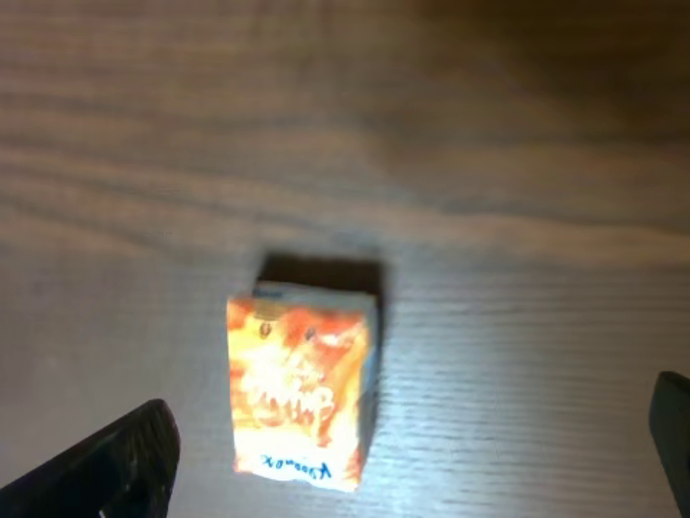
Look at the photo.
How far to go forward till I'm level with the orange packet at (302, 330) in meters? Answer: 0.066
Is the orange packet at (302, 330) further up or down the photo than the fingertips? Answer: up
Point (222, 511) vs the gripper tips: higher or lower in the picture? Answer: lower
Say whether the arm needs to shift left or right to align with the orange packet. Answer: left
